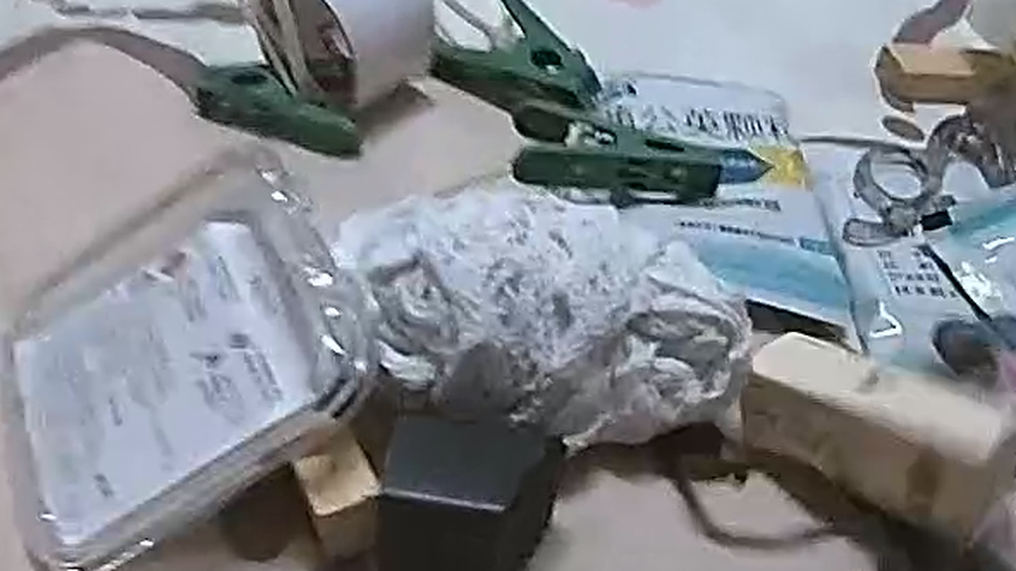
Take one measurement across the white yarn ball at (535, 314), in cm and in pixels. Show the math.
Actual span ~ 8.0 cm
Edge pixels: (333, 255), (744, 375)
Apparent span = sqrt((744 - 333)**2 + (375 - 255)**2) = 428 px
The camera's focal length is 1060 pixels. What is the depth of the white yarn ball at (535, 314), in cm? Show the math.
Depth = focal length * actual span / apparent span = 1060 * 8.0 / 428 = 19.8 cm
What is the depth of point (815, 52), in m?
0.33
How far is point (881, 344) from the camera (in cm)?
23.7
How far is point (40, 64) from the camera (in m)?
0.27
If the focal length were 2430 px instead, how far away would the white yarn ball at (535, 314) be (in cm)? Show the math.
Depth = focal length * actual span / apparent span = 2430 * 8.0 / 428 = 45.4 cm
